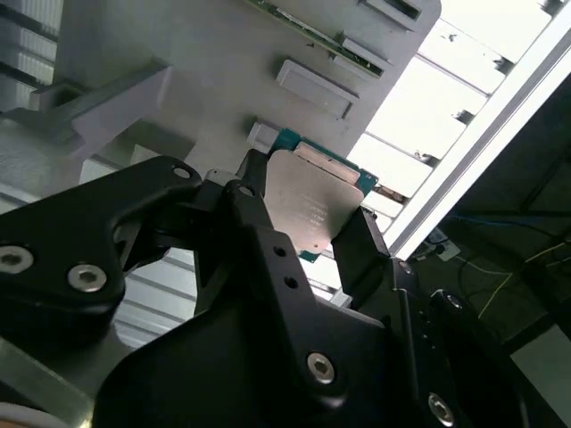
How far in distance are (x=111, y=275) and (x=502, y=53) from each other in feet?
0.904

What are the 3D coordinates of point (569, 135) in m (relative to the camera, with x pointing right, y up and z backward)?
(0.852, 0.228, -1.042)

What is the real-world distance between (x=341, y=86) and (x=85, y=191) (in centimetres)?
19.6

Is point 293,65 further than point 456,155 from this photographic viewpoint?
No

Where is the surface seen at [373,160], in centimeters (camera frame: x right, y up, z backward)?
(7.1, 4.1, -28.0)

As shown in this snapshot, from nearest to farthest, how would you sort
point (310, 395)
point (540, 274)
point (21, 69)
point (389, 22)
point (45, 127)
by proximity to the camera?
point (310, 395) < point (45, 127) < point (389, 22) < point (21, 69) < point (540, 274)

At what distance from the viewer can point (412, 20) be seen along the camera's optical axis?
0.200m

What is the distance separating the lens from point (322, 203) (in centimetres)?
15.1

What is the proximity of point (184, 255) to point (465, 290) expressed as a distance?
4.542 ft

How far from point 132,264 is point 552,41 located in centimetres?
28.5

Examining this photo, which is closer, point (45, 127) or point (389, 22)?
point (45, 127)

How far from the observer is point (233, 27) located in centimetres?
22.9

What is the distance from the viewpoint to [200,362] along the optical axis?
0.063 metres

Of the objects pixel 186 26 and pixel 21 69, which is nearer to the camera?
pixel 186 26

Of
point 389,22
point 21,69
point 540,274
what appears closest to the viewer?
point 389,22

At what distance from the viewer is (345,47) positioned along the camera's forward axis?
0.692 feet

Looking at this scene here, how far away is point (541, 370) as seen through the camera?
4.787ft

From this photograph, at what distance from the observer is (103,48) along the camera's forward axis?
24.0 centimetres

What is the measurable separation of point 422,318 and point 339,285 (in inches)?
10.30

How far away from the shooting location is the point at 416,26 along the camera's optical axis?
0.663 feet

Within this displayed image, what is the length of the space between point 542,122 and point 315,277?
1.051 metres

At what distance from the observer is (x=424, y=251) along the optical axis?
1.301m

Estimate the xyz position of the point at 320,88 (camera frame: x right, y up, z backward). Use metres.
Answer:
(0.024, 0.082, -0.236)
